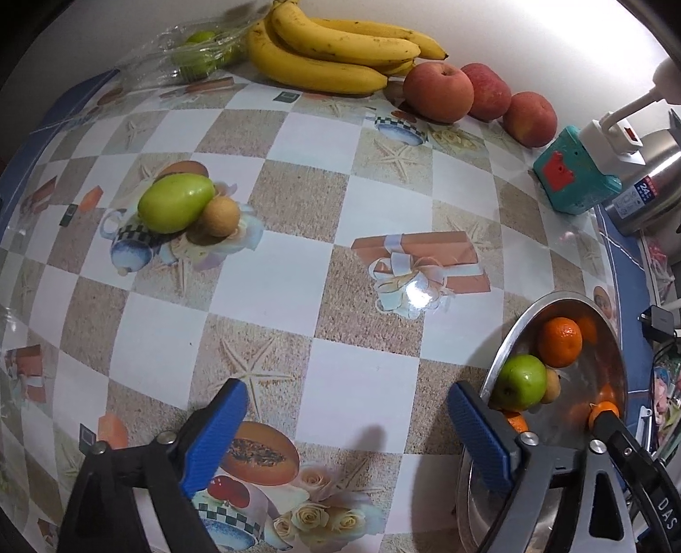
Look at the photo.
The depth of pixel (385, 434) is 14 centimeters.
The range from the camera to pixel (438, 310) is 17 centimeters.
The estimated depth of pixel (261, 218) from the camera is 18 centimeters.
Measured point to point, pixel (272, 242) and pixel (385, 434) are 14 centimeters apart.
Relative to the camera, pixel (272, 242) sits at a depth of 17 centimeters.
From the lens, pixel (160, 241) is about 16 centimeters away.
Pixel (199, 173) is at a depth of 19 centimeters.
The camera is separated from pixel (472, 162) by 23 centimeters.
